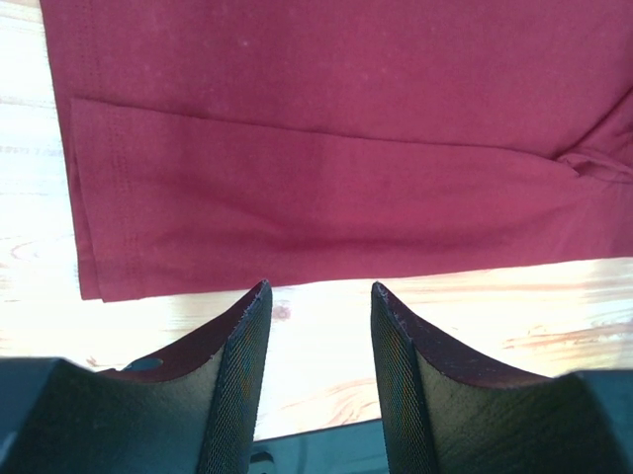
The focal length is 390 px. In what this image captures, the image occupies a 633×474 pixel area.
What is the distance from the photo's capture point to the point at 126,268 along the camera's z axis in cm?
24.7

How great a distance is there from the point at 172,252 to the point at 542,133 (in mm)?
325

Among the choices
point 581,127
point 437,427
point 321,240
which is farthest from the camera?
point 581,127

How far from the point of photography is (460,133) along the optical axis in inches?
12.25

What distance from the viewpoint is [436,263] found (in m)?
0.34

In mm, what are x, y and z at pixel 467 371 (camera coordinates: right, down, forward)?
(26, 24, 68)

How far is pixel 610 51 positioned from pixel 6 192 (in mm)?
478

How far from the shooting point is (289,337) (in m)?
0.30

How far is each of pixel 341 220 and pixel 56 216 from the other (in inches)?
7.25

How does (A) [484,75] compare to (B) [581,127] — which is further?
(B) [581,127]

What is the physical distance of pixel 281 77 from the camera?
0.25 metres

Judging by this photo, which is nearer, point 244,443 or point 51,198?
point 244,443

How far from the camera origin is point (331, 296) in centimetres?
30.8

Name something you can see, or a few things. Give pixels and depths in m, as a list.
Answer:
- pale wooden tabletop (475, 307): 0.368 m
- plain dark red cloth t-shirt (326, 148): 0.273 m

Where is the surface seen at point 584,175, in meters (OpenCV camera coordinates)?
(0.255, -0.063, 0.373)

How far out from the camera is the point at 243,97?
24.5cm

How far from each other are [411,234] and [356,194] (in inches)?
2.49

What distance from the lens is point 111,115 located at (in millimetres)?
221
